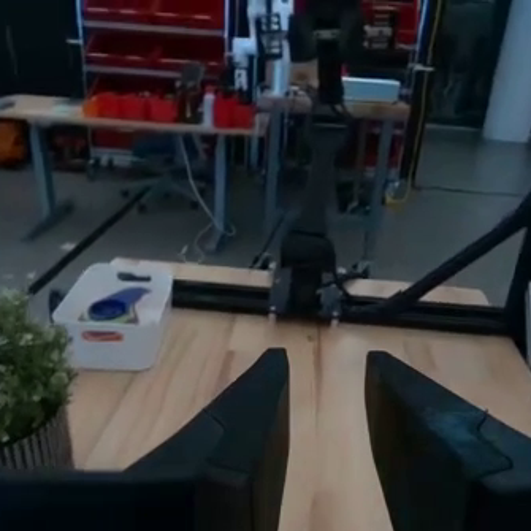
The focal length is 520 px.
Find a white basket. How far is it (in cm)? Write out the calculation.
Position in the image: (113, 346)
Opposite edges: (54, 311), (167, 317)
Apparent span = sqrt((167 - 54)^2 + (317 - 311)^2) = 113 px
Real span ≈ 15.3 cm
Depth = focal length * real span / apparent span = 520 * 15.3 / 113 = 70.4 cm
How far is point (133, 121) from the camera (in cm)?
295.5
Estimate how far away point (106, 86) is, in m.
4.04
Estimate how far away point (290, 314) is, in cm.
89.7
